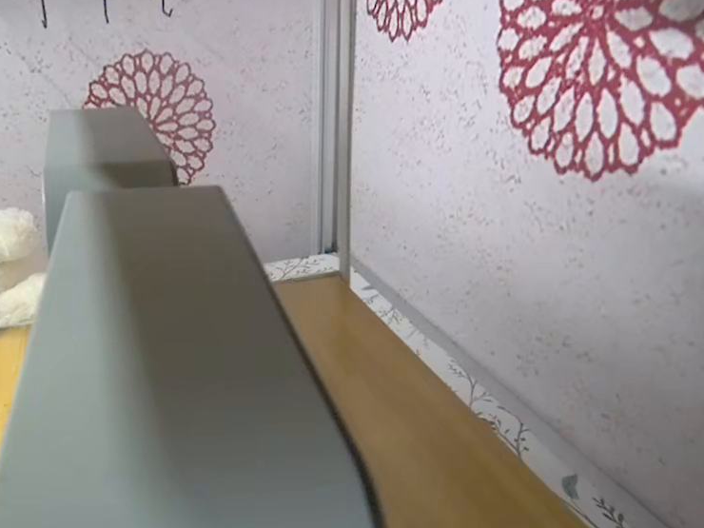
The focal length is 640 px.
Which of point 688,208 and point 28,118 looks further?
point 28,118

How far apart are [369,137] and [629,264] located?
377mm

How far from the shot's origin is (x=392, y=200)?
781 mm

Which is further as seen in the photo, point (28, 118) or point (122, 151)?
point (28, 118)

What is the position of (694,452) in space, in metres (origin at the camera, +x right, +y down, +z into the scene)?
(0.211, 0.117, 0.474)

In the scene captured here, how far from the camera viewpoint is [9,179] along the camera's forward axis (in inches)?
28.64

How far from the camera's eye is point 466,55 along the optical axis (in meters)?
0.64

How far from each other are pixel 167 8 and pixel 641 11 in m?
0.49

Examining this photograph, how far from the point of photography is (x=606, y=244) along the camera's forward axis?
523 millimetres

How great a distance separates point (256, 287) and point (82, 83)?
28.37 inches

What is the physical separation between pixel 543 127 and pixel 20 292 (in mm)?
499

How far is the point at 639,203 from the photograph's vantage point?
49.6 cm

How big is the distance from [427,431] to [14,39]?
668 mm

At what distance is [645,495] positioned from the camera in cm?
50.8

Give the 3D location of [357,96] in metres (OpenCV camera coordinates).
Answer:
(-0.003, -0.189, 0.833)

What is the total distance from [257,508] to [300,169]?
84.5cm

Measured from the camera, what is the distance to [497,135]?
612 mm

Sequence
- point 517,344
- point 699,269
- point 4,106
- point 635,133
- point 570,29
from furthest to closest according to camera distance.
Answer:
1. point 4,106
2. point 517,344
3. point 570,29
4. point 635,133
5. point 699,269

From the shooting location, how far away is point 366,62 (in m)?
0.80

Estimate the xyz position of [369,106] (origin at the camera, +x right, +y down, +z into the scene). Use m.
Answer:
(0.011, -0.172, 0.806)

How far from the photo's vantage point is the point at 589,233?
0.53 meters

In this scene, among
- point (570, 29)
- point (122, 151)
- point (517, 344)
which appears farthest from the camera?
point (517, 344)

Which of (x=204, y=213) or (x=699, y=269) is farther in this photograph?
(x=699, y=269)
